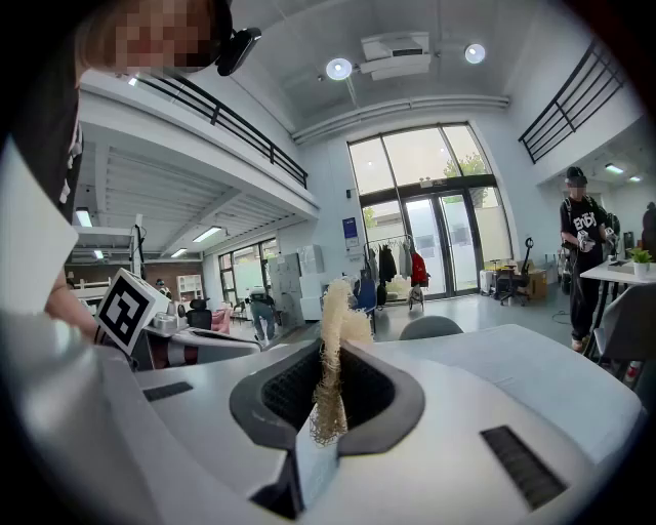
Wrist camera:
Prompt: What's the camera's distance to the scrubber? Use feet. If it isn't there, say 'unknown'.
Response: 0.3 feet

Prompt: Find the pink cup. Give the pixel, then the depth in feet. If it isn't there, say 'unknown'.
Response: unknown

